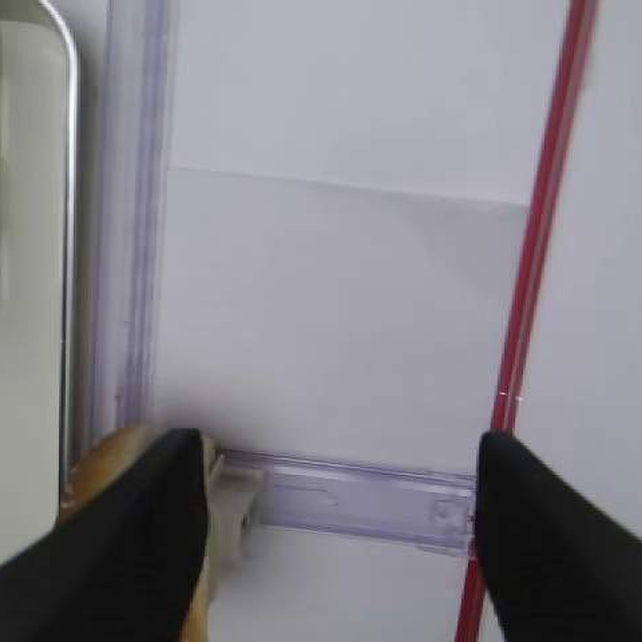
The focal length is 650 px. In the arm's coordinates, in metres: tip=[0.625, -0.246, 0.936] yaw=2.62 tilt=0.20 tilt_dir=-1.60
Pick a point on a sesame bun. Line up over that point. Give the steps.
Sesame bun: at (113, 462)
Going straight down, the gripper lands at: (375, 302)
Error right in the picture ≈ -0.091 m
Error up in the picture ≈ -0.048 m
Picture right, in the arm's axes = (cos(yaw), sin(yaw)) = (cos(2.62), sin(2.62)) = (-0.867, 0.498)
Picture up, in the arm's axes = (-sin(yaw), cos(yaw)) = (-0.498, -0.867)
Move = error right * picture right + error up * picture up = -0.091 * (-0.867, 0.498) + (-0.048) * (-0.498, -0.867) = (0.103, -0.004) m
Target = tip + move = (0.625, -0.246) + (0.103, -0.004) = (0.728, -0.250) m
Distance to move = sqrt(0.103^2 + (-0.004)^2) = 0.103 m
Already lined up (within 0.02 m)? 0.103 >= 0.02, so no
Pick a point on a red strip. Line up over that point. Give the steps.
Red strip: at (539, 269)
Going straight down, the gripper lands at: (375, 302)
Error right in the picture ≈ 0.068 m
Error up in the picture ≈ 0.016 m
Picture right, in the arm's axes = (cos(yaw), sin(yaw)) = (cos(2.62), sin(2.62)) = (-0.867, 0.498)
Picture up, in the arm's axes = (-sin(yaw), cos(yaw)) = (-0.498, -0.867)
Move = error right * picture right + error up * picture up = 0.068 * (-0.867, 0.498) + 0.016 * (-0.498, -0.867) = (-0.067, 0.020) m
Target = tip + move = (0.625, -0.246) + (-0.067, 0.020) = (0.558, -0.226) m
Distance to move = sqrt((-0.067)^2 + 0.020^2) = 0.070 m
Already lined up (within 0.02 m)? 0.070 >= 0.02, so no
